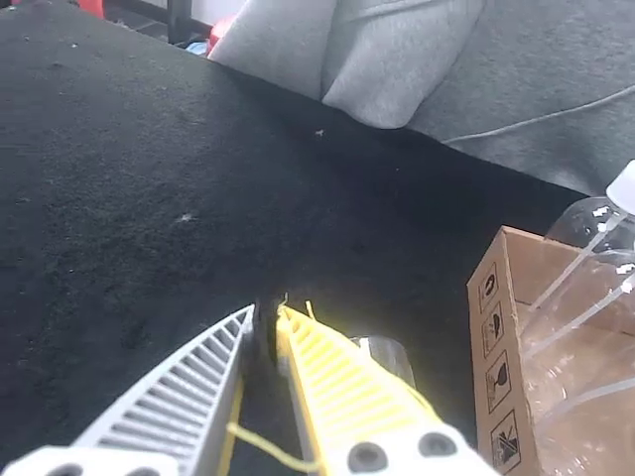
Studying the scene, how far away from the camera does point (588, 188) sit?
1.381 ft

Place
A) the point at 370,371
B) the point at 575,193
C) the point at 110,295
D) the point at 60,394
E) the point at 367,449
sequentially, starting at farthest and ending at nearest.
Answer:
the point at 575,193 → the point at 110,295 → the point at 60,394 → the point at 370,371 → the point at 367,449

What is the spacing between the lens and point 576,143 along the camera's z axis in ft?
1.29

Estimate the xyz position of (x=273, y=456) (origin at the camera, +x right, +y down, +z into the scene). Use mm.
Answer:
(-15, 101, 204)

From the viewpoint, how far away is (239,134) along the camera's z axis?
387 mm

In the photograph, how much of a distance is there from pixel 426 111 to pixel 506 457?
31.5cm

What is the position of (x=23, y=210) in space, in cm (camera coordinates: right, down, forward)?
(-17.4, -1.4, 27.8)

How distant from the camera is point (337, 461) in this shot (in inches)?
3.00

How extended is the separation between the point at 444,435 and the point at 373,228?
0.26 metres

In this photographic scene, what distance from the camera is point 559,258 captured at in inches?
10.04

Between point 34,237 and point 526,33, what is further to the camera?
point 526,33

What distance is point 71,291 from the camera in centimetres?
24.4

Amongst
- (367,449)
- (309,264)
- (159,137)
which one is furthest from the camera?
(159,137)

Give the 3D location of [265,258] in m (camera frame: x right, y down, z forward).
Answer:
(-0.027, 0.016, 0.290)

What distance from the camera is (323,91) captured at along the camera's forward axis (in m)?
0.45

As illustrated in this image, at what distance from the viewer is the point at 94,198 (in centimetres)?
29.7

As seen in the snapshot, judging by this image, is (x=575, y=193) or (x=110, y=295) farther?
(x=575, y=193)

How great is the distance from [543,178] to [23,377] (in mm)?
438

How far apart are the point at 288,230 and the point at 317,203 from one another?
4.0 cm

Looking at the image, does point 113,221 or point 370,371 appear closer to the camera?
point 370,371

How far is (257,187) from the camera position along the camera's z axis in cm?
34.0

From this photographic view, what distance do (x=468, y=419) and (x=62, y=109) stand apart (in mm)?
363

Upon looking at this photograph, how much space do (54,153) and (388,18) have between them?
271 millimetres
